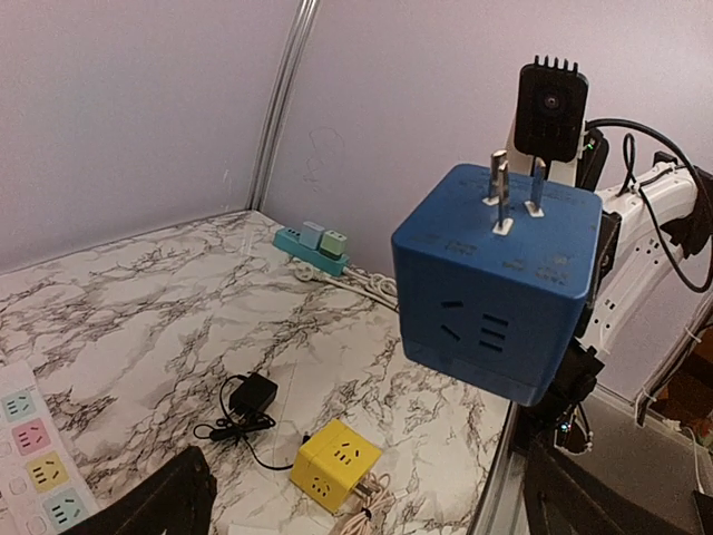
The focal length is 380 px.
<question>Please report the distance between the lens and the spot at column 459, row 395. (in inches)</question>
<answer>about 20.8 in</answer>
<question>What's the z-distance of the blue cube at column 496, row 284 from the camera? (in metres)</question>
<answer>about 0.097 m</answer>
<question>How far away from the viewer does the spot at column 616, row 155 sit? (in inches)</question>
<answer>about 21.3 in</answer>
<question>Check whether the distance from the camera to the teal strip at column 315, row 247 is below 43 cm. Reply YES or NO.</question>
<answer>NO</answer>
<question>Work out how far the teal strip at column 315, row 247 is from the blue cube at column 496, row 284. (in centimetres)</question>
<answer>about 64.7 cm</answer>
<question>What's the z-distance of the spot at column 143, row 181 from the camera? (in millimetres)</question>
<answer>about 617 mm</answer>
